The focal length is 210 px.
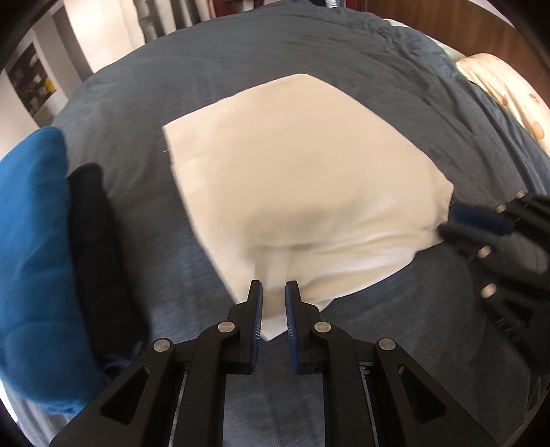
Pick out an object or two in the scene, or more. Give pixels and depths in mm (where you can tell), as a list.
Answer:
- folded black garment [96,248]
- folded cream pants [295,179]: 164 mm
- dark blue bed cover [240,48]
- patterned pillow [508,100]
- folded blue garment [31,261]

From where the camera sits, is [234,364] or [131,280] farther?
[131,280]

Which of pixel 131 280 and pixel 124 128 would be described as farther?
pixel 124 128

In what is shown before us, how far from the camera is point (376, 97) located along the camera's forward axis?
22.2 cm

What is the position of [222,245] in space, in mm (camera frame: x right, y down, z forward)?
(-34, 8, 144)

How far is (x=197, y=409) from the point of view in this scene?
39 mm

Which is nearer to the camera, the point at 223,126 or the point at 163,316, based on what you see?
the point at 163,316

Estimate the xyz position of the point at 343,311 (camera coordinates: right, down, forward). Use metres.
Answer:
(0.046, 0.050, 0.124)

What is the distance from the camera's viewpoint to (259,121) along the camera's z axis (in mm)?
198

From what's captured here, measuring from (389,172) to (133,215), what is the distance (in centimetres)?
23.2

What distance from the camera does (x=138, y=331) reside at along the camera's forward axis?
0.12m

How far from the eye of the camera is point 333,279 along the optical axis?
0.438 ft

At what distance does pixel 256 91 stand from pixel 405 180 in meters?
0.20

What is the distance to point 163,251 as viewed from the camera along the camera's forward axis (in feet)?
0.47

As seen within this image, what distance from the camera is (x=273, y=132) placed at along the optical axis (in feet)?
0.62

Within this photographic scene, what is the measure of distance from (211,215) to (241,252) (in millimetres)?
38

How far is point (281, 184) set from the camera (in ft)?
0.53

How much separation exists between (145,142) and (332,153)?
0.21 metres
